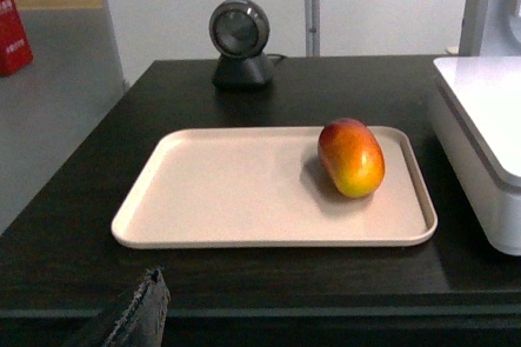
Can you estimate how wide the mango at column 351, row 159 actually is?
6.1 centimeters.
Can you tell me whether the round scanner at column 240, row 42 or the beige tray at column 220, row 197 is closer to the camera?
The beige tray.
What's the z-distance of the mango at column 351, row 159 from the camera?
46.4 centimeters.
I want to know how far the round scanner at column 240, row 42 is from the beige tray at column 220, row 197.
32.4 centimeters.
